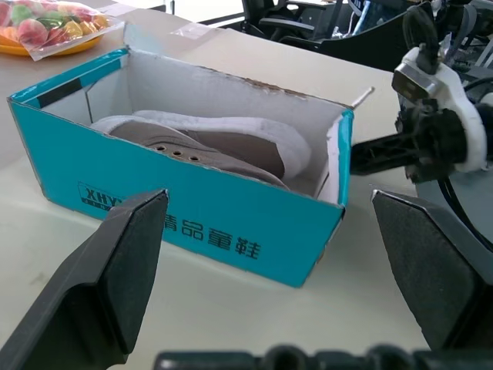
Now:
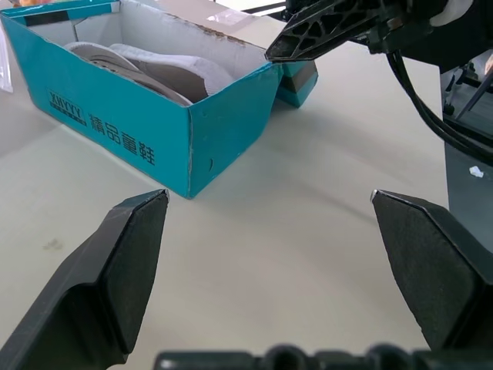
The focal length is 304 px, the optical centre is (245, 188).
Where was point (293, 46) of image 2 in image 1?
moved
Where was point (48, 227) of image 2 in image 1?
[33, 250]
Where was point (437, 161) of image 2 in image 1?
hidden
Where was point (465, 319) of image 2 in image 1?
on the gripper
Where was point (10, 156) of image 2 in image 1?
out of view
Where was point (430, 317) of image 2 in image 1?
on the gripper
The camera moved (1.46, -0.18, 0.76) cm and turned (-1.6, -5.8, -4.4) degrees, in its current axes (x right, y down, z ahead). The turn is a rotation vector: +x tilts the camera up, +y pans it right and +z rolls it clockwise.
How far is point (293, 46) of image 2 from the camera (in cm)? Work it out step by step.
Same point in image 1: it moved, so can't triangulate
Depth ≈ 20.6 cm
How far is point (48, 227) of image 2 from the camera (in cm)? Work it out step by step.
Same point in image 1: (33, 250)
Lens distortion: small
With the camera's turn undone = (33, 250) rotated by (1.6, 5.8, 4.4) degrees = (73, 223)
Shift in x = 73 - 48 = 25 px
Pixels from centre = 73 - 245 = -172 px
Depth = (focal length · move right - pixels from centre · move ahead) / shift = (304 · 1.46 - (-172) · 0.76) / 25 = (443.84 - (-130.72)) / 25 = 574.56 / 25 = 23.0 cm
